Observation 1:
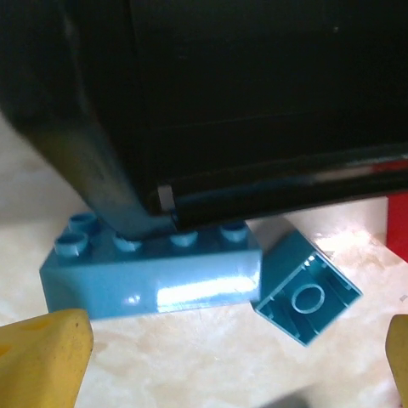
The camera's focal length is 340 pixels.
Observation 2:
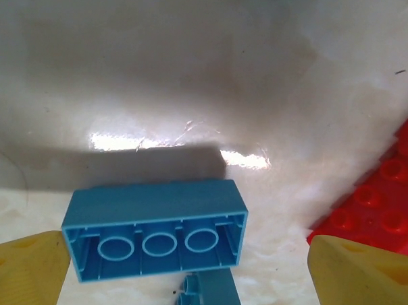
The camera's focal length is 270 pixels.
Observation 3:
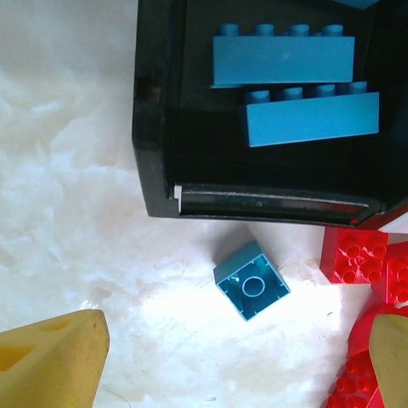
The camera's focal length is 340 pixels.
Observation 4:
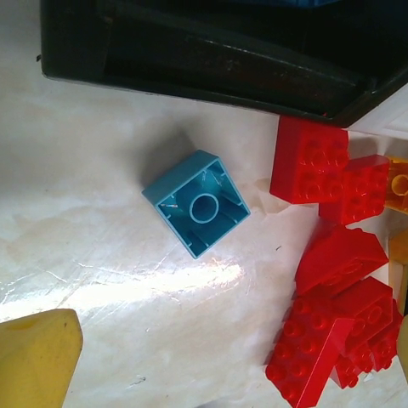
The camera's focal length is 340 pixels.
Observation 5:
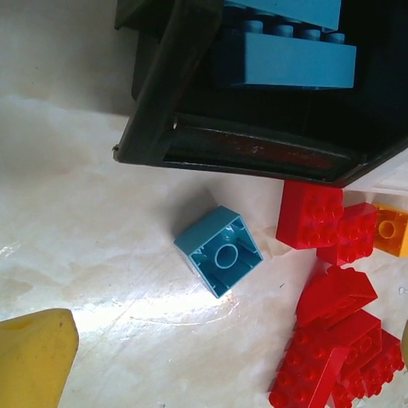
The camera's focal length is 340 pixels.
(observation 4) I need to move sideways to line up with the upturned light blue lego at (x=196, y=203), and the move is 1.8 centimeters to the left.
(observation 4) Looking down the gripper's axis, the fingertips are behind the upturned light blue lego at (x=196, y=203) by 5.8 centimeters.
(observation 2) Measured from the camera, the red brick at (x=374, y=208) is 11.9 centimeters away.
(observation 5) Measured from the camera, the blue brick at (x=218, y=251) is 16.9 centimeters away.
